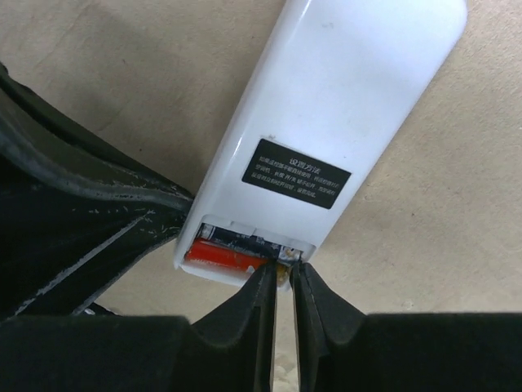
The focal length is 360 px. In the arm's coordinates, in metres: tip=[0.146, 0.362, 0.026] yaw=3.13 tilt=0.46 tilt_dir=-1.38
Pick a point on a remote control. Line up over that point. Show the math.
Remote control: at (337, 106)
Where the gripper would land: (285, 263)
Gap right in the picture ~ 0.018 m
Gap up in the picture ~ 0.064 m
Picture right, in the arm's axes = (cos(yaw), sin(yaw)) = (cos(3.13), sin(3.13)) = (-1.000, 0.012)
Picture up, in the arm's axes = (-sin(yaw), cos(yaw)) = (-0.012, -1.000)
Move = gap right * picture right + gap up * picture up = 0.018 * (-1.000, 0.012) + 0.064 * (-0.012, -1.000) = (-0.019, -0.064) m
New position = tip + move = (0.146, 0.362) + (-0.019, -0.064) = (0.127, 0.298) m
Length of the move = sqrt((-0.019)**2 + (-0.064)**2) = 0.067 m
Already lined up (within 0.02 m)? 0.067 >= 0.02, so no
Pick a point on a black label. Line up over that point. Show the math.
Black label: at (296, 174)
Where the gripper would land: (285, 263)
Gap right in the picture ~ 0.005 m
Gap up in the picture ~ 0.040 m
Picture right, in the arm's axes = (cos(yaw), sin(yaw)) = (cos(3.13), sin(3.13)) = (-1.000, 0.012)
Picture up, in the arm's axes = (-sin(yaw), cos(yaw)) = (-0.012, -1.000)
Move = gap right * picture right + gap up * picture up = 0.005 * (-1.000, 0.012) + 0.040 * (-0.012, -1.000) = (-0.005, -0.040) m
New position = tip + move = (0.146, 0.362) + (-0.005, -0.040) = (0.141, 0.322) m
Length of the move = sqrt((-0.005)**2 + (-0.040)**2) = 0.040 m
Already lined up (within 0.02 m)? 0.040 >= 0.02, so no
